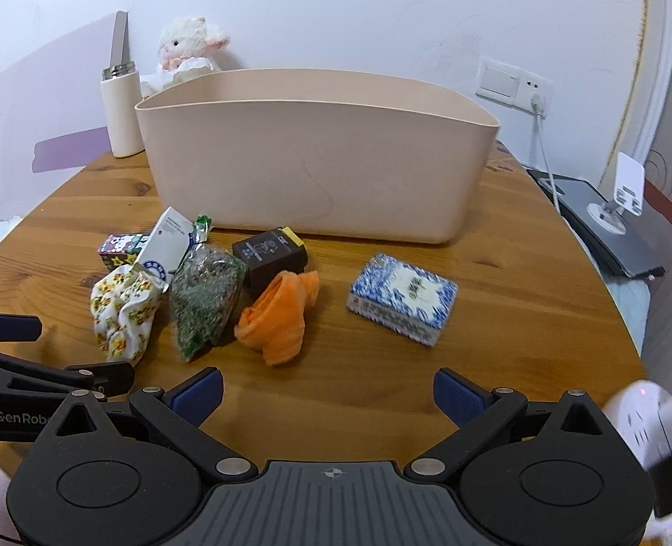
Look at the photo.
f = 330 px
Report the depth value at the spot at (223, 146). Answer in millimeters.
Roughly 217 mm from the viewpoint.
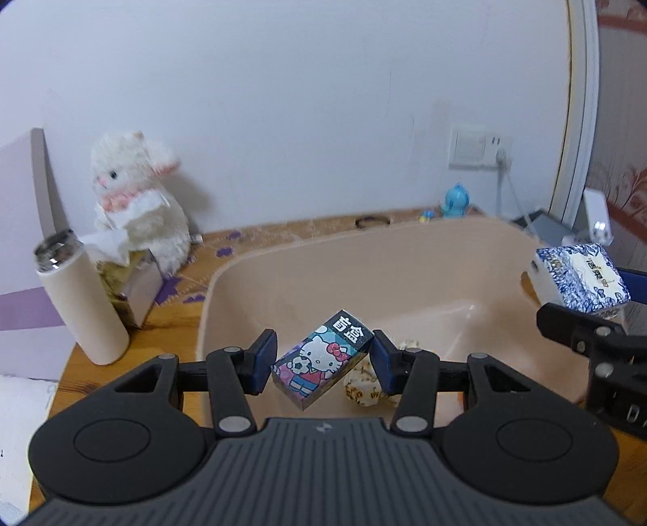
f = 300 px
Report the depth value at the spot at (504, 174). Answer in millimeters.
Roughly 605 mm from the viewpoint.
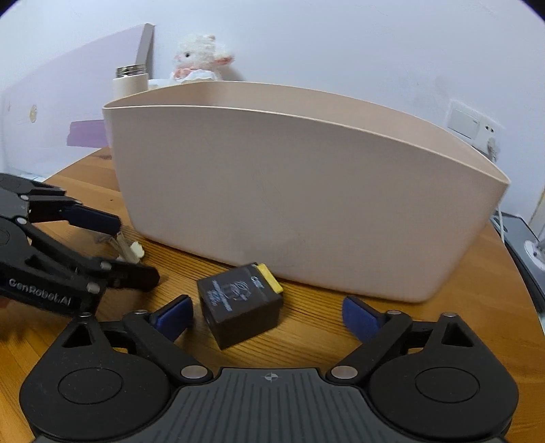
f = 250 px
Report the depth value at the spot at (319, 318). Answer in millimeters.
Roughly 169 mm from the viewpoint.
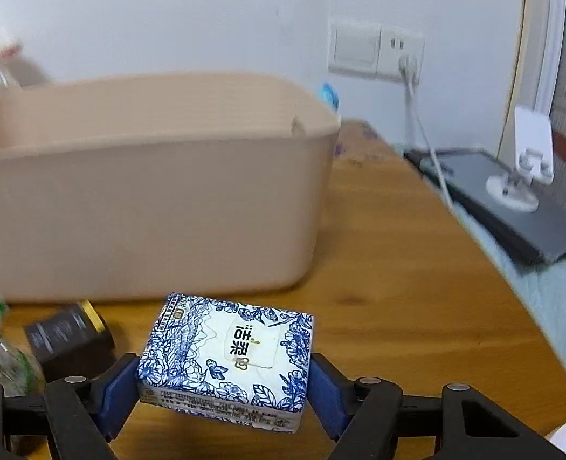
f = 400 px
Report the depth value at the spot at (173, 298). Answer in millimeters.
Roughly 145 mm from the viewpoint.
